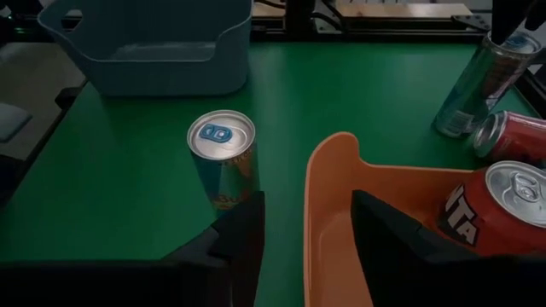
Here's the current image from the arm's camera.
claw alignment to the red soda can seen at column 490, row 204:
Right 0.137 m, then down 0.042 m
the toppled red can seen at column 512, row 133 forward separation from fingertips along the gripper's axis:
0.215 m
gripper aim correction toward the orange plastic bin seen at column 328, row 221:
Right 0.047 m, then down 0.120 m
